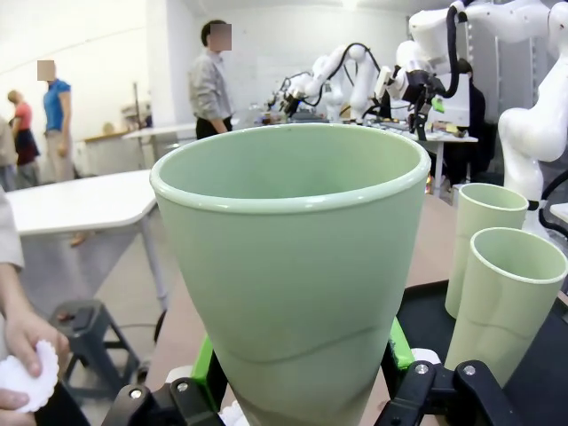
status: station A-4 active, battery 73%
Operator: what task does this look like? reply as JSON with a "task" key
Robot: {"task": "picking up or placing a cup"}
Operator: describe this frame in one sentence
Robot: A gripper with green-padded fingers holds a pale green cup up close, with two similar cups on a dark surface to the right and people and white robot arms in the background.
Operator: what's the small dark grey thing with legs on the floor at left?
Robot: It looks like a plastic stool.
Operator: Estimate the real-world distance between the surface at (x=138, y=324) and the cup at (x=293, y=266). (in cm) No need to be exact.
Robot: 184 cm.
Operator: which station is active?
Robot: Station A-4
Operator: From the viewpoint of this shot, is the surface at (x=72, y=340) under 200 cm away?
Robot: Yes.
